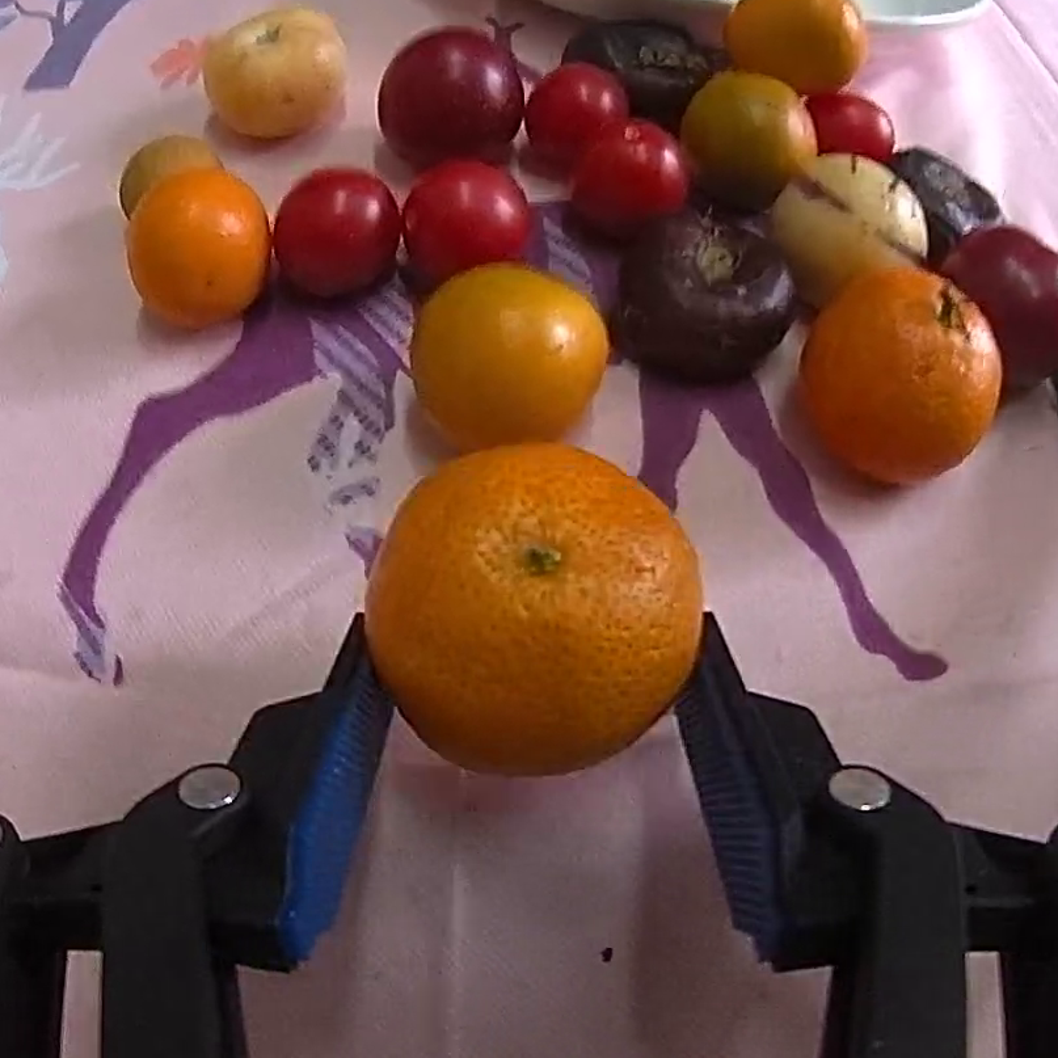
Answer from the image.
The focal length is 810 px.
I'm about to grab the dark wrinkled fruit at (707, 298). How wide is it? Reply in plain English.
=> A grasp on the dark wrinkled fruit at (707, 298) requires a jaw opening of about 39 mm.
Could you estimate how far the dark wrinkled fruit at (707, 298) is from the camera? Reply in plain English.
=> The distance between the lens and the dark wrinkled fruit at (707, 298) is 168 mm.
